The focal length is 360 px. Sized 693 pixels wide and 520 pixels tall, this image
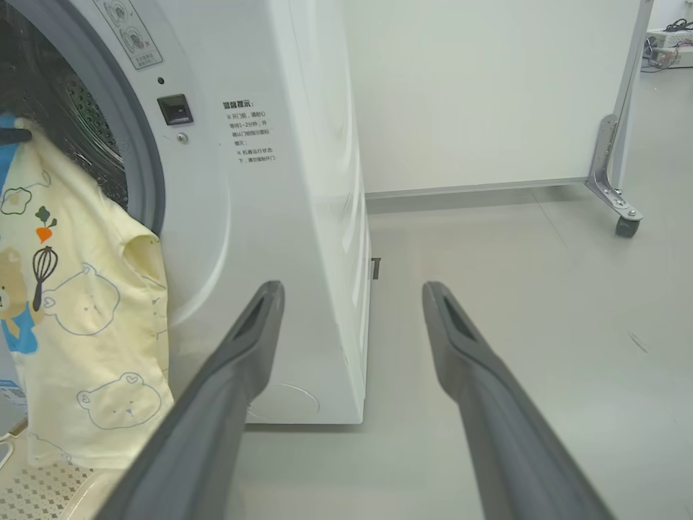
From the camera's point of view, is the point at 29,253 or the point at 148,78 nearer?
the point at 148,78

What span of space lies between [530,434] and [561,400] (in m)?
0.554

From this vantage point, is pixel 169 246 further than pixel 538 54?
No

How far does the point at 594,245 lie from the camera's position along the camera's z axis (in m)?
0.801

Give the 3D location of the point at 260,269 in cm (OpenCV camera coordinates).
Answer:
(-8.1, 0.9, 33.3)

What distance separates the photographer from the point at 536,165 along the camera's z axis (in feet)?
2.961

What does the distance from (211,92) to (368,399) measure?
1.572 ft

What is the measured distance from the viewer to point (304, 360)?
411 millimetres

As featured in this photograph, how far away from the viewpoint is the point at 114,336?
1.069 feet

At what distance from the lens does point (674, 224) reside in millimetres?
819

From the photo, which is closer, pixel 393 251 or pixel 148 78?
pixel 148 78

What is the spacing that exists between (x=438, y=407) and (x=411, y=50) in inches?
28.20

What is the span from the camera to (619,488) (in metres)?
0.402

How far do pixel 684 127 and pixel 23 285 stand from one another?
1880mm

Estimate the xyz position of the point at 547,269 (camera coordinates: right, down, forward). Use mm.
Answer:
(428, 19, 759)

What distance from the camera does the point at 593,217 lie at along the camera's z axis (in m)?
0.893

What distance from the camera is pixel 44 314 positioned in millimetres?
308
